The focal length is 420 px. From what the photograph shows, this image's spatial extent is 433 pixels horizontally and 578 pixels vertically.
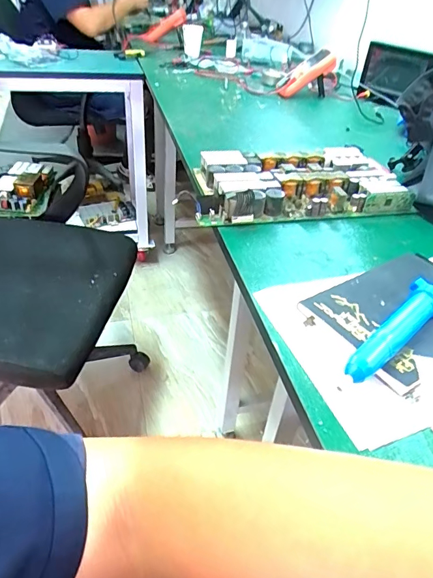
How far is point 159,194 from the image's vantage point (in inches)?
79.52

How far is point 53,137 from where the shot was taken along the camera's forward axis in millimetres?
2333

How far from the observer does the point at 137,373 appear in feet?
4.690

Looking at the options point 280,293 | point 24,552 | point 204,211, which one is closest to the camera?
point 24,552

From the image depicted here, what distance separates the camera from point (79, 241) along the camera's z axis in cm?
107.5

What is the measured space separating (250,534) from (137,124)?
4.895ft

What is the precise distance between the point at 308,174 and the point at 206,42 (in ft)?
5.103

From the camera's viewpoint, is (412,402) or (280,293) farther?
(280,293)

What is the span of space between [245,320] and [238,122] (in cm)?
49.9

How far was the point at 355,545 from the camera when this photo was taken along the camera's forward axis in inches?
6.90

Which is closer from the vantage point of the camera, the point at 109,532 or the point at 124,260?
the point at 109,532

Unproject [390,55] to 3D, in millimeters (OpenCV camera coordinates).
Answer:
(519, -699, 1265)

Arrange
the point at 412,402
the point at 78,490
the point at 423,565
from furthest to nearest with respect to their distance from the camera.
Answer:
the point at 412,402 → the point at 78,490 → the point at 423,565

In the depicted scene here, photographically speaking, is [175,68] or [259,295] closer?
[259,295]

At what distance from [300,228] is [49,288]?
0.580 m

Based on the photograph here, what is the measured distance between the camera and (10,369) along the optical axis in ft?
2.589

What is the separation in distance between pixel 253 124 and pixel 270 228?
52.4 centimetres

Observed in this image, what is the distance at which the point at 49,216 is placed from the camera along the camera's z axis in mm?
1207

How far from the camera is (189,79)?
4.495 feet

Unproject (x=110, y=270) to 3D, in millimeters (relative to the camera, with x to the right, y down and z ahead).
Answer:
(-253, -44, 1009)

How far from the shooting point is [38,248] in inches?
41.85

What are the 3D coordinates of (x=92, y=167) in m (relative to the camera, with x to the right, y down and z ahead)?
(-0.764, -0.748, 2.603)

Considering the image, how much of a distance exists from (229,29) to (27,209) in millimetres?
1491
